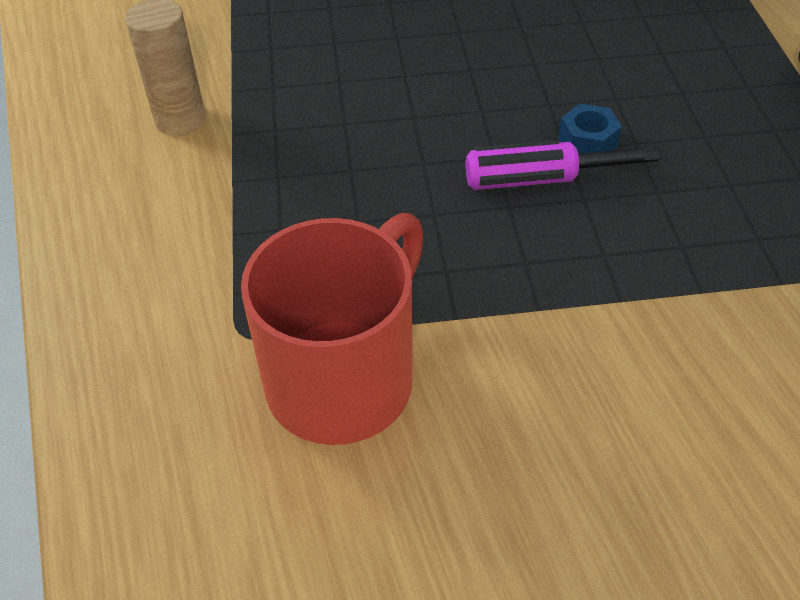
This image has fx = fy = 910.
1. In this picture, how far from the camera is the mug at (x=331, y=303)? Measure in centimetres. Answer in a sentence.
The depth of the mug at (x=331, y=303) is 46.5 centimetres.
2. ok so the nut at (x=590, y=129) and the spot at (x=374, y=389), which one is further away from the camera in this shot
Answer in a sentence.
In terms of distance to the camera, between the nut at (x=590, y=129) and the spot at (x=374, y=389) the larger belongs to the nut at (x=590, y=129).
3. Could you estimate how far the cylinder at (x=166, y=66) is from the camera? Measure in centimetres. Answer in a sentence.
The cylinder at (x=166, y=66) has a depth from the camera of 54.1 centimetres.
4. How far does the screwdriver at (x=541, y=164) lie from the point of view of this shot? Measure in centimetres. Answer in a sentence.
The screwdriver at (x=541, y=164) is at a depth of 52.8 centimetres.
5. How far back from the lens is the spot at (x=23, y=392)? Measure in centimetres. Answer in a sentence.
From the viewpoint of this photo, the spot at (x=23, y=392) is 125.7 centimetres away.
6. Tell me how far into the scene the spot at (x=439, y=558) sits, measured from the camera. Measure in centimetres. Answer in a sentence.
The camera sees the spot at (x=439, y=558) at a depth of 39.7 centimetres.
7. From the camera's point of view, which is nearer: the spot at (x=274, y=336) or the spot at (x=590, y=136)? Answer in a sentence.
Of the spot at (x=274, y=336) and the spot at (x=590, y=136), the camera is closer to the spot at (x=274, y=336).
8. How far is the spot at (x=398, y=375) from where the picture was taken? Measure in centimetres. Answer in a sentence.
The camera sees the spot at (x=398, y=375) at a depth of 41.8 centimetres.
